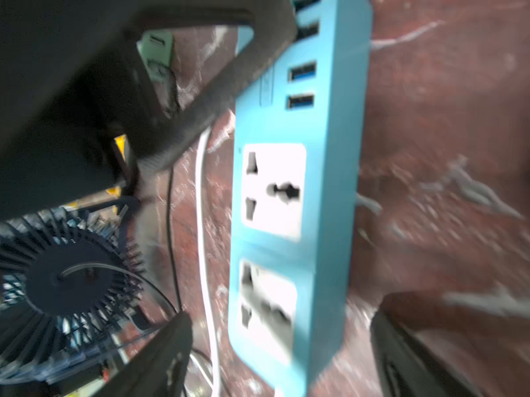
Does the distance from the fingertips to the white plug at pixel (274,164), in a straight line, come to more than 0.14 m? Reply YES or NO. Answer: NO
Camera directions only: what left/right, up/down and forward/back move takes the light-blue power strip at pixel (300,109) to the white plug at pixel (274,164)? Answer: left 0.010 m / down 0.017 m / forward 0.008 m
